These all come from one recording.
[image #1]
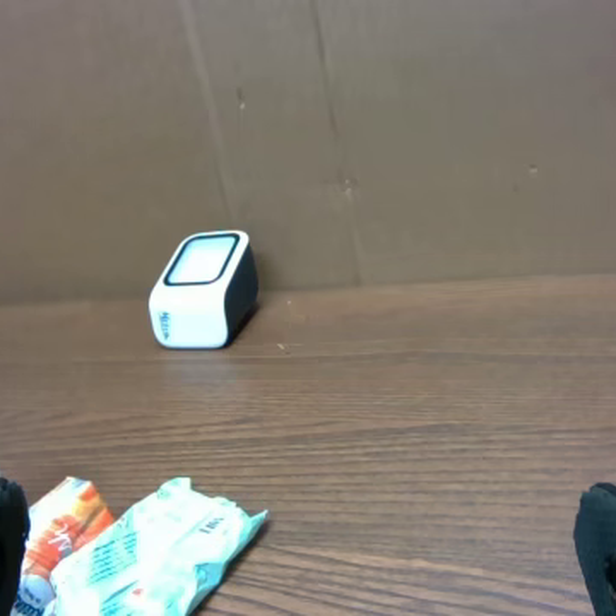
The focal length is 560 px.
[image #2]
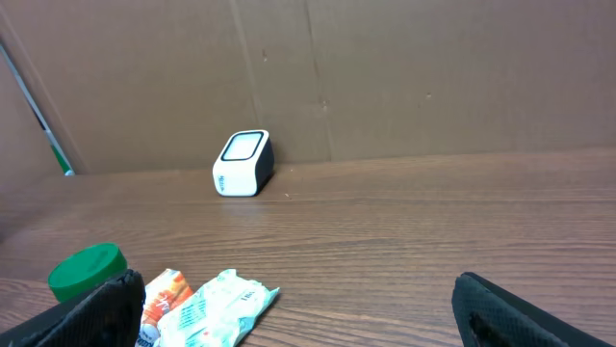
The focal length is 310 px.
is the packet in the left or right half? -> Left.
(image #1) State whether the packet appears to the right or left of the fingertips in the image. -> Left.
